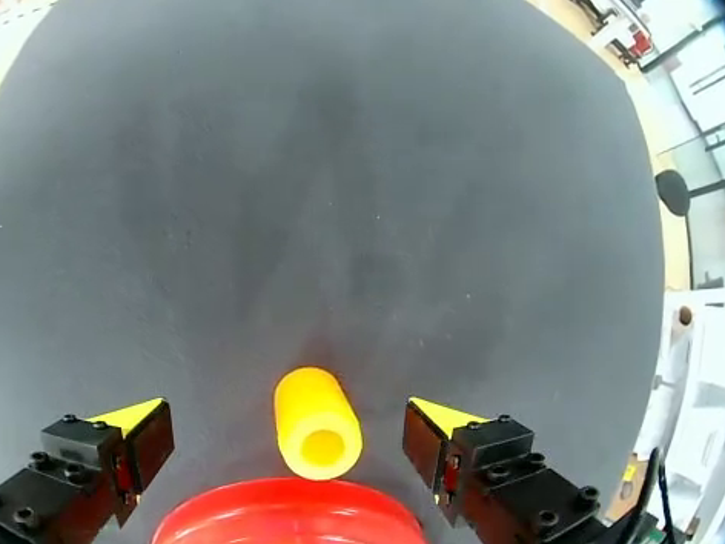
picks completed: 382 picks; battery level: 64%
> What distance is point (223, 478) from the camera at? Tell me briefly.
I'd say 123 millimetres.
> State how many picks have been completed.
382 picks have been completed.
> Which is further off, point (515, 507) or the orange cylinder located at (318, 421)? Tell me briefly.
The more distant is the orange cylinder located at (318, 421).
> When you look at this picture and think about how far things are from the camera, which would you say is nearer, point (400, 421) or point (119, 444)? Tell me briefly.
Point (119, 444) is closer.
> Give the 3D distance separating point (119, 444) and the orange cylinder located at (318, 421). Tell me briefly.
My estimate is 58 millimetres.
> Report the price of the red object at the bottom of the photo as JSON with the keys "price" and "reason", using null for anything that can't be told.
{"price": null, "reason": "The photo does not show what the red object cost."}
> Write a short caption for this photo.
Gripper above a dark tabletop
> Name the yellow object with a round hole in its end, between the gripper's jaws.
A hollow cylinder
